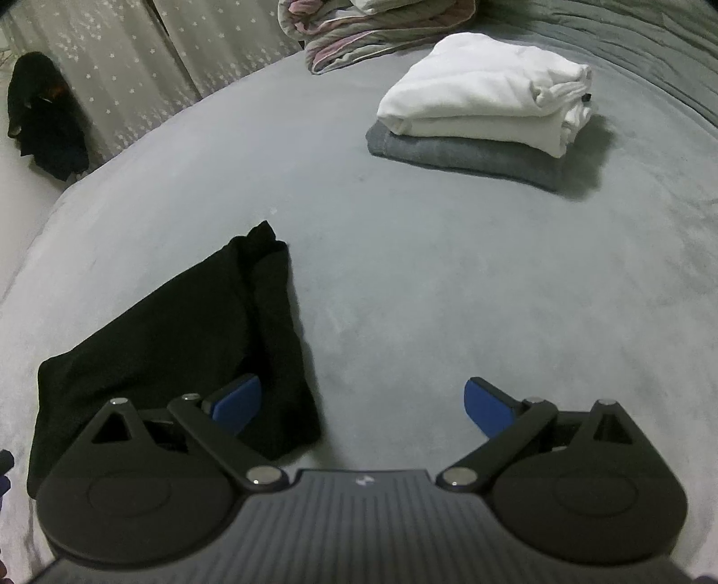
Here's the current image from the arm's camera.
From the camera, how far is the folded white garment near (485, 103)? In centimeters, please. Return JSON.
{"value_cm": 19.9}
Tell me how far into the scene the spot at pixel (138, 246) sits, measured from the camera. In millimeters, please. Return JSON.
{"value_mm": 389}
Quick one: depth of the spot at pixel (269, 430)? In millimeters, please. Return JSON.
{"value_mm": 169}
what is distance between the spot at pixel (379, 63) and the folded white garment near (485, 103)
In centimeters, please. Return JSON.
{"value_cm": 52.6}
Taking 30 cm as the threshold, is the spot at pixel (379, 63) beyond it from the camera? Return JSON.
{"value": true}
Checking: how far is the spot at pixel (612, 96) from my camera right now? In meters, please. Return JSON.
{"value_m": 0.281}
